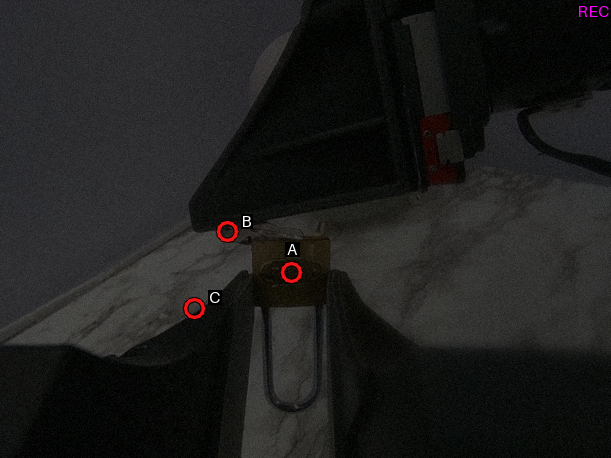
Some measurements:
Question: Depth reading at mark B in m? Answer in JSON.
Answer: {"estimate_m": 0.147}

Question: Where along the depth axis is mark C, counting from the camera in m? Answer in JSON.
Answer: {"estimate_m": 0.458}

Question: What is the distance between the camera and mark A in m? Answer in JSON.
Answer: {"estimate_m": 0.139}

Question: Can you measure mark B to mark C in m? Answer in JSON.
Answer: {"estimate_m": 0.342}

